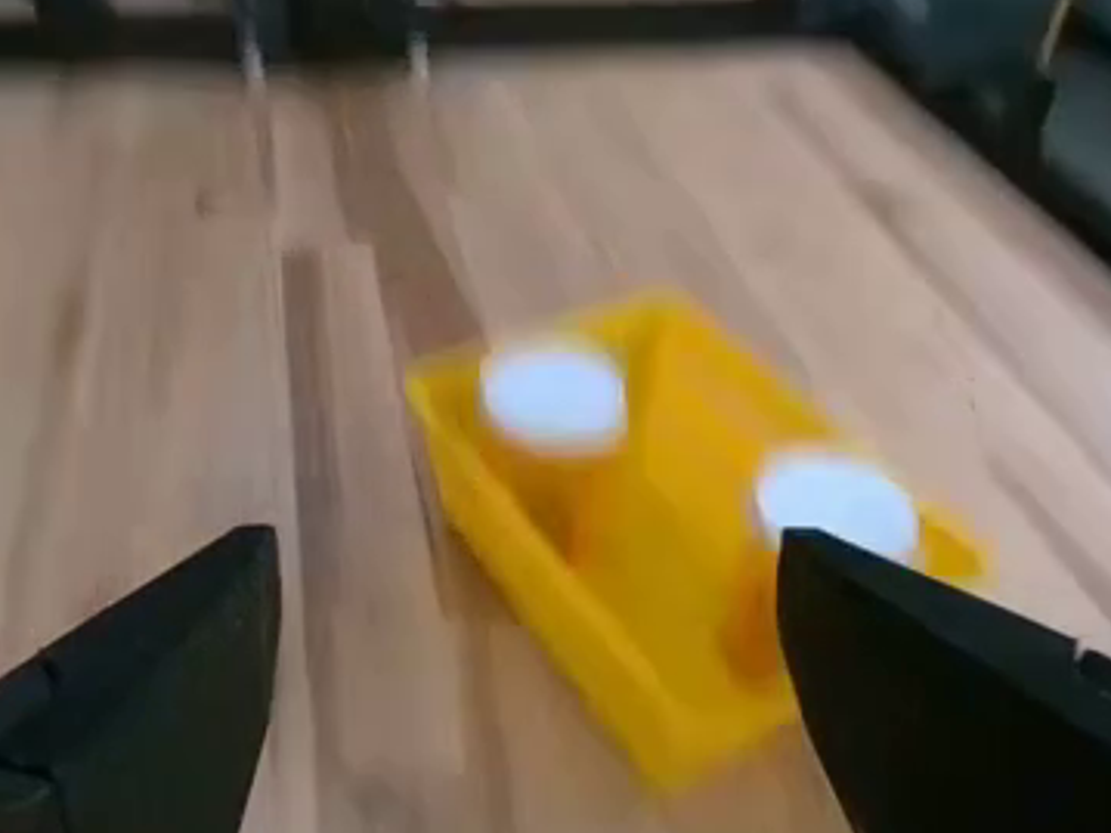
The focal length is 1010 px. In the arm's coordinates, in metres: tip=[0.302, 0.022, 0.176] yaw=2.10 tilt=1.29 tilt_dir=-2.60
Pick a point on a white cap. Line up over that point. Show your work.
White cap: pixel (824, 493)
Where the gripper would land: below the image
Gap right in the image ≈ 0.093 m
Gap up in the image ≈ 0.132 m
Image right, in the arm's axes = (cos(yaw), sin(yaw)) = (cos(2.10), sin(2.10)) = (-0.505, 0.863)
Image up, in the arm's axes = (-sin(yaw), cos(yaw)) = (-0.863, -0.505)
Move = gap right × image right + gap up × image up = 0.093 × (-0.505, 0.863) + 0.132 × (-0.863, -0.505) = (-0.161, 0.014) m
Target = tip + move = (0.302, 0.022) + (-0.161, 0.014) = (0.141, 0.036) m
Length of the move = √((-0.161)² + 0.014²) = 0.162 m
Lined up before moving (within 0.02 m)? 0.162 ≥ 0.02, so no
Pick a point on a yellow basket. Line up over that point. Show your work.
Yellow basket: pixel (722, 391)
Where the gripper would land: below the image
Gap right in the image ≈ 0.082 m
Gap up in the image ≈ 0.208 m
Image right, in the arm's axes = (cos(yaw), sin(yaw)) = (cos(2.10), sin(2.10)) = (-0.505, 0.863)
Image up, in the arm's axes = (-sin(yaw), cos(yaw)) = (-0.863, -0.505)
Move = gap right × image right + gap up × image up = 0.082 × (-0.505, 0.863) + 0.208 × (-0.863, -0.505) = (-0.221, -0.034) m
Target = tip + move = (0.302, 0.022) + (-0.221, -0.034) = (0.081, -0.012) m
Length of the move = √((-0.221)² + (-0.034)²) = 0.224 m
Lined up before moving (within 0.02 m)? 0.224 ≥ 0.02, so no
